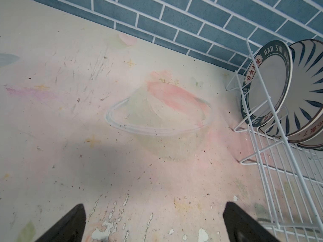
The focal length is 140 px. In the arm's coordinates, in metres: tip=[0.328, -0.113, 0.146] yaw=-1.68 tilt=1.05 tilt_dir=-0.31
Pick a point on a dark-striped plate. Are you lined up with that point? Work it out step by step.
Dark-striped plate: pixel (312, 82)
Going straight down, the gripper lands at: (120, 216)
Gap right in the picture: about 0.349 m
Gap up in the picture: about 0.222 m
Picture right, in the arm's axes = (cos(yaw), sin(yaw)) = (cos(-1.68), sin(-1.68)) = (-0.109, -0.994)
Picture up, in the arm's axes = (-sin(yaw), cos(yaw)) = (0.994, -0.109)
Move = gap right * picture right + gap up * picture up = 0.349 * (-0.109, -0.994) + 0.222 * (0.994, -0.109) = (0.183, -0.371) m
Target = tip + move = (0.328, -0.113) + (0.183, -0.371) = (0.511, -0.484) m
Length of the move = sqrt(0.183^2 + (-0.371)^2) = 0.414 m
Lined up (within 0.02 m)? 0.414 >= 0.02, so no
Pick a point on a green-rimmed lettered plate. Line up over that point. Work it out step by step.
Green-rimmed lettered plate: pixel (275, 75)
Going straight down, the gripper lands at: (120, 216)
Gap right in the picture: about 0.276 m
Gap up in the picture: about 0.237 m
Picture right, in the arm's axes = (cos(yaw), sin(yaw)) = (cos(-1.68), sin(-1.68)) = (-0.109, -0.994)
Picture up, in the arm's axes = (-sin(yaw), cos(yaw)) = (0.994, -0.109)
Move = gap right * picture right + gap up * picture up = 0.276 * (-0.109, -0.994) + 0.237 * (0.994, -0.109) = (0.205, -0.300) m
Target = tip + move = (0.328, -0.113) + (0.205, -0.300) = (0.533, -0.413) m
Length of the move = sqrt(0.205^2 + (-0.300)^2) = 0.363 m
Lined up already (within 0.02 m)? 0.363 >= 0.02, so no
